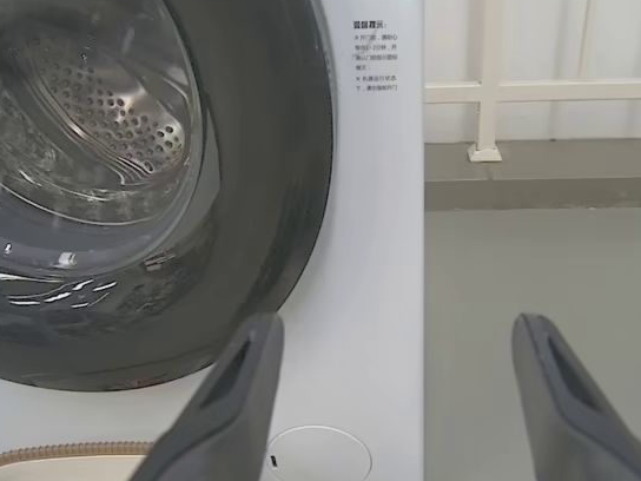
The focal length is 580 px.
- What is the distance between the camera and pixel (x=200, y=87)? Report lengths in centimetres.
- 37.7 cm
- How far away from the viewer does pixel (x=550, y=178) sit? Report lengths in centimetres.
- 111.3 cm
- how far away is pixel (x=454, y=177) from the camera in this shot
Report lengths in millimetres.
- 1143 mm
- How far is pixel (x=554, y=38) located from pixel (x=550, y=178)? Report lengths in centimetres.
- 28.6 cm
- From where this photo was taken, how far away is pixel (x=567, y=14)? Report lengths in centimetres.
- 110.2 cm
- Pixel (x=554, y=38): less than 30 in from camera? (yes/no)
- No
